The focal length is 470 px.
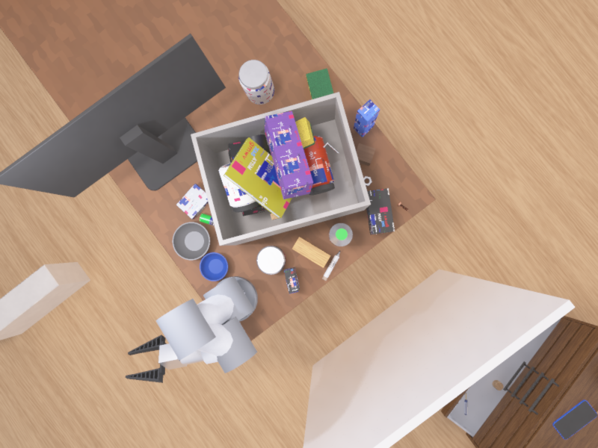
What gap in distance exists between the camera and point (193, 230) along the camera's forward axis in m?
1.422

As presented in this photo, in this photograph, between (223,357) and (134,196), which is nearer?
(223,357)

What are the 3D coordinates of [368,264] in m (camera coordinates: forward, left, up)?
(2.252, -0.337, -0.197)

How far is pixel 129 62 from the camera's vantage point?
4.797ft

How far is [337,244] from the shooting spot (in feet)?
4.110

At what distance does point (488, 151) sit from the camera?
223.9 centimetres

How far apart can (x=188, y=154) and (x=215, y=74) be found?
31.7 cm

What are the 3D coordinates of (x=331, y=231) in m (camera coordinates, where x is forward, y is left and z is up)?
(1.252, -0.087, -0.021)

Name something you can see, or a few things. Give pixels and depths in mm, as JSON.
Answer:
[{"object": "box", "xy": [193, 201], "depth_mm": 1404}, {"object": "bowl", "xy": [190, 240], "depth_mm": 1423}]

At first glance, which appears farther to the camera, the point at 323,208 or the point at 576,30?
the point at 576,30

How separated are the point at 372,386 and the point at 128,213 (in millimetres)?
1518

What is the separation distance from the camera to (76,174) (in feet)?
3.929

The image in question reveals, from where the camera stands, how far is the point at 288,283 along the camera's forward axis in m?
1.320

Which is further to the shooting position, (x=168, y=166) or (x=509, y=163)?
(x=509, y=163)

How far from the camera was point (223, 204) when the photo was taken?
1.339 metres

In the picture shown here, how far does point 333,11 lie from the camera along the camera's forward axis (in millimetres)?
2312

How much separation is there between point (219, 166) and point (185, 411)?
1415 mm

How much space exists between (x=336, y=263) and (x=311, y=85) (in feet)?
1.762
